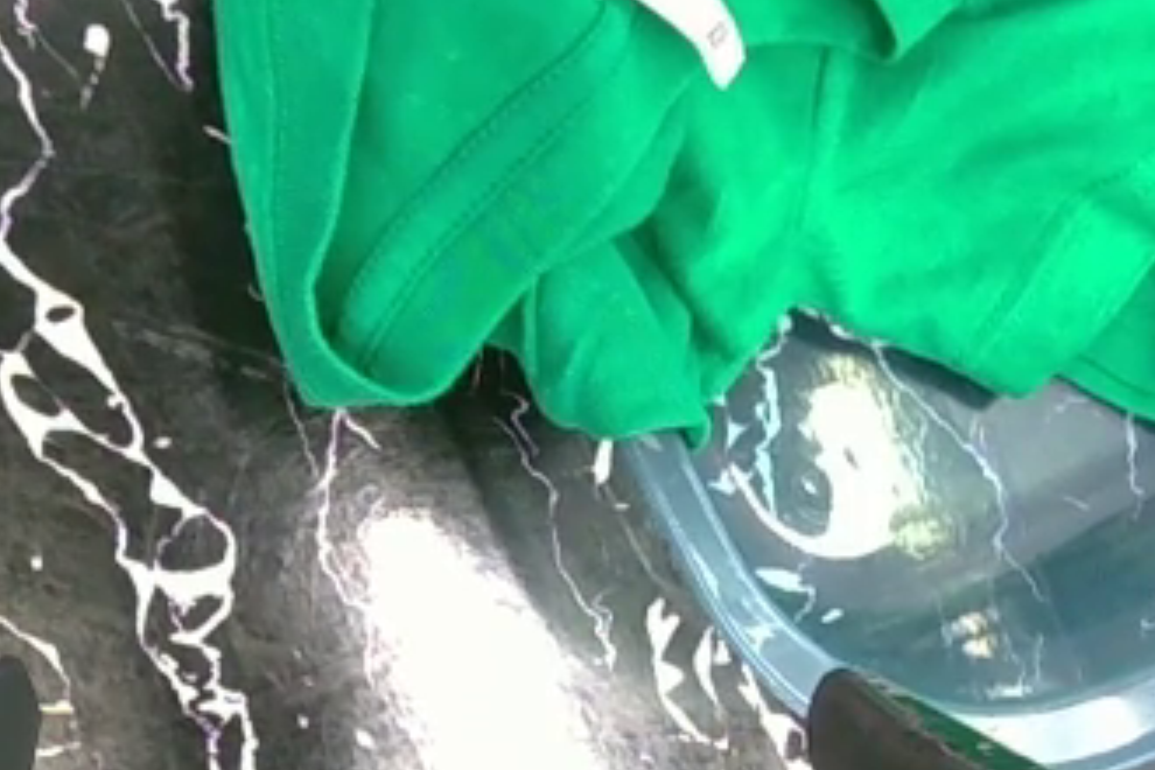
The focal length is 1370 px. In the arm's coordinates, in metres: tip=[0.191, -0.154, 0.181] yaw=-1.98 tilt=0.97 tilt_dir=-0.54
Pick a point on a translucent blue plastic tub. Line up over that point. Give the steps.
Translucent blue plastic tub: pixel (1065, 586)
Where the gripper would land: (292, 678)
Error right in the image ≈ 0.201 m
Error up in the image ≈ 0.026 m
Image right, in the arm's axes = (cos(yaw), sin(yaw)) = (cos(-1.98), sin(-1.98)) = (-0.398, -0.917)
Image up, in the arm's axes = (-sin(yaw), cos(yaw)) = (0.917, -0.398)
Move = error right * image right + error up * image up = 0.201 * (-0.398, -0.917) + 0.026 * (0.917, -0.398) = (-0.056, -0.195) m
Goal = tip + move = (0.191, -0.154) + (-0.056, -0.195) = (0.135, -0.349) m
Length of the move = sqrt((-0.056)^2 + (-0.195)^2) = 0.203 m
Already lined up (within 0.02 m)? 0.203 >= 0.02, so no
